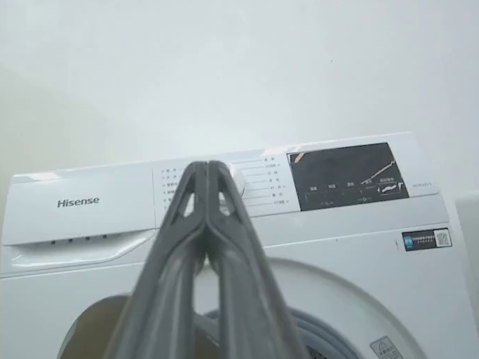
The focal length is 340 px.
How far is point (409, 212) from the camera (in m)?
0.459
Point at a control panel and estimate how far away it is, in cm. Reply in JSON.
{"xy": [348, 177], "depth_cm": 47.4}
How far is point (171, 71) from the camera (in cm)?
90.9
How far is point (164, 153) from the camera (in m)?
0.869
